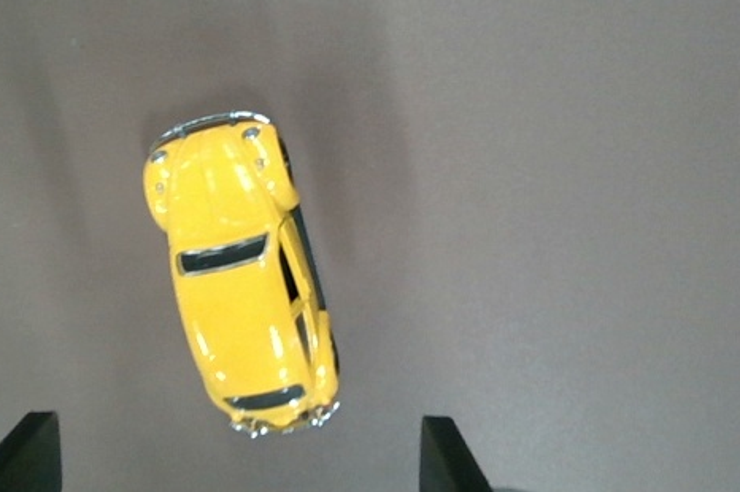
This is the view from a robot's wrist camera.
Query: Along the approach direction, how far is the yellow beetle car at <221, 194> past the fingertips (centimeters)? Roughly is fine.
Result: 3 cm.
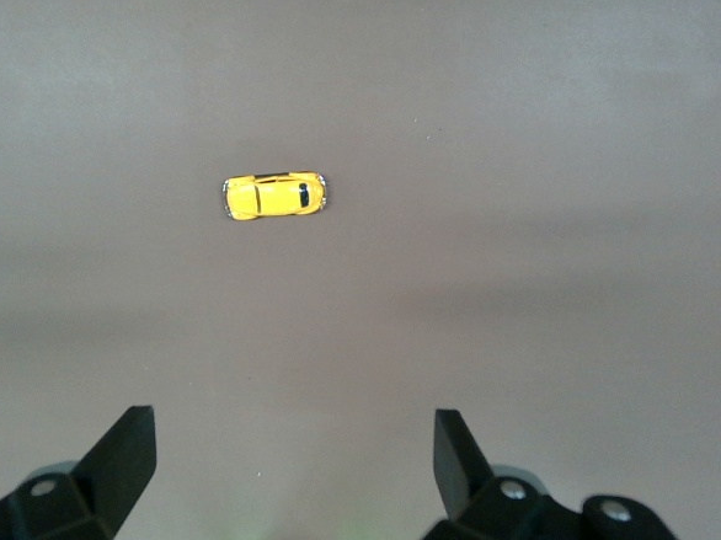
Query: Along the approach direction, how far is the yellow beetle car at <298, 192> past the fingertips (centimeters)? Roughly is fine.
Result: 35 cm.
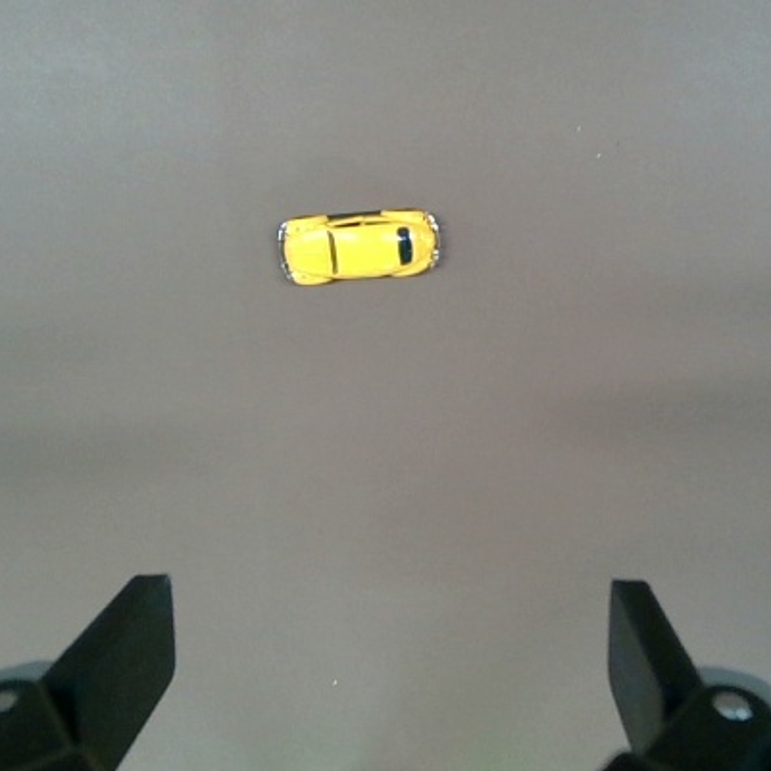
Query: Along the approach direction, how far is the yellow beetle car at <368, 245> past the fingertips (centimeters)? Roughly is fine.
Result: 35 cm.
